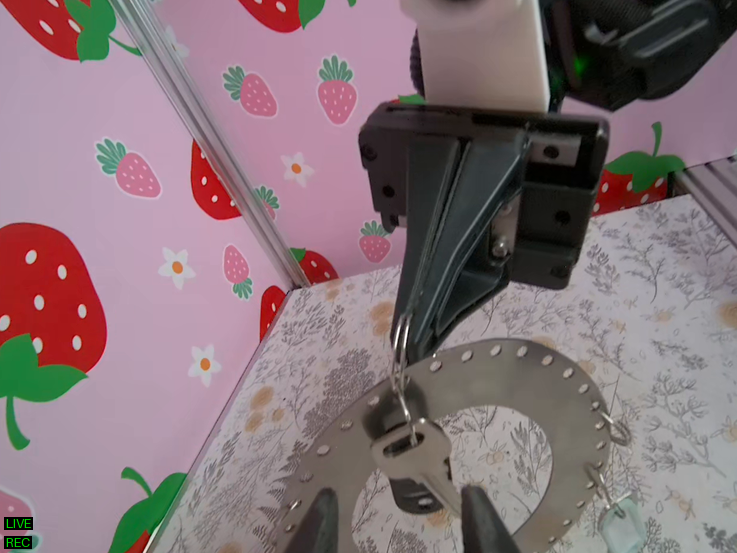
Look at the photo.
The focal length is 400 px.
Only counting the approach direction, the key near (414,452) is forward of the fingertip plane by 2.4 centimeters.
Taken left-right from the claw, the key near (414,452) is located 0.5 centimeters right.
